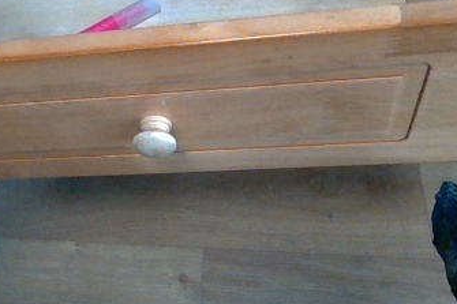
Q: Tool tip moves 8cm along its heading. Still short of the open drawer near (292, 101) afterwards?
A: yes
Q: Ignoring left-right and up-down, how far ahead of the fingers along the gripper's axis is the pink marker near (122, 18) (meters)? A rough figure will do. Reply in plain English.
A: Projected onto the approach axis, the distance from the fingertips to the pink marker near (122, 18) comes to 0.29m.
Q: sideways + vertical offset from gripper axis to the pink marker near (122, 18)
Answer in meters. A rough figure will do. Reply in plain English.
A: The sideways and vertical offset from the gripper's axis to the pink marker near (122, 18) is 0.03m left and 0.09m down.
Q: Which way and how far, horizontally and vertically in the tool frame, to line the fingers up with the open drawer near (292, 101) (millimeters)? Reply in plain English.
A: The sideways and vertical offset from the gripper's axis to the open drawer near (292, 101) is 64mm right and 88mm down.
